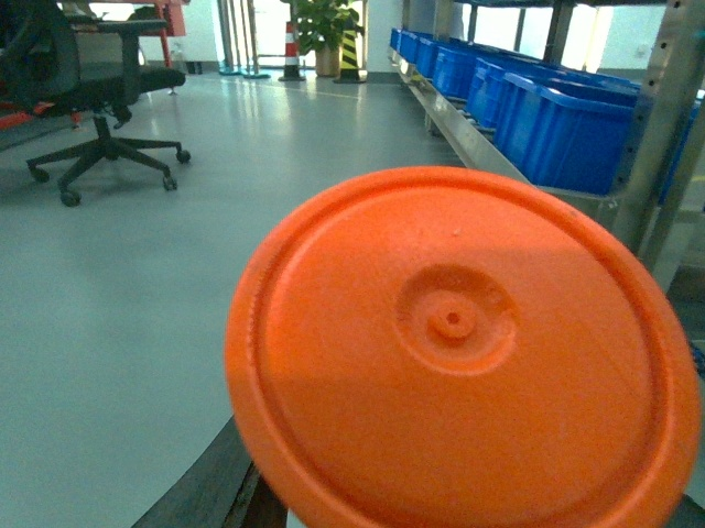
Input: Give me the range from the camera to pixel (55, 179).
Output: 187.5 centimetres
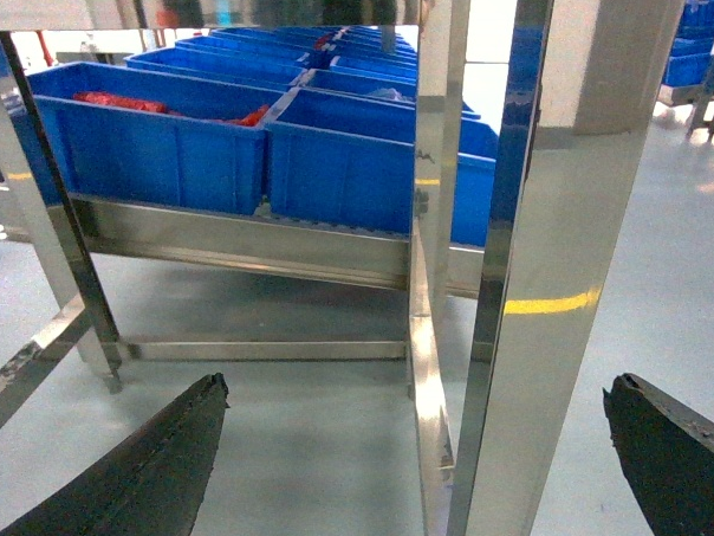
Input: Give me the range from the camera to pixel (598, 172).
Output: 15.6 centimetres
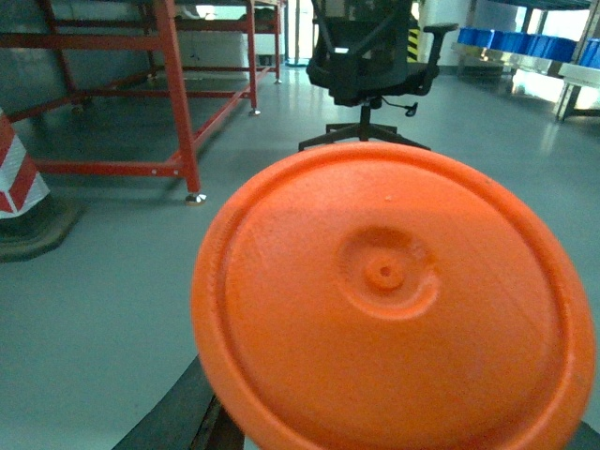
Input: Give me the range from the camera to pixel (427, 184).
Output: 7.0 centimetres
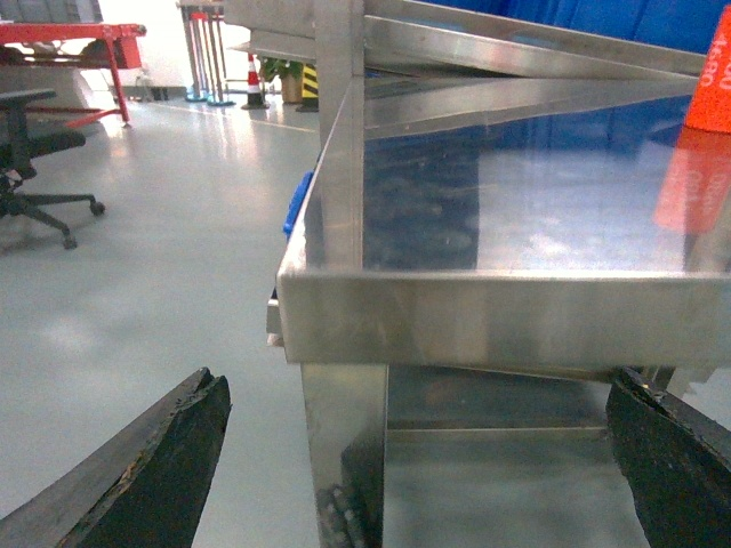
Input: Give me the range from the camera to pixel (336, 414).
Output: 21.9 centimetres
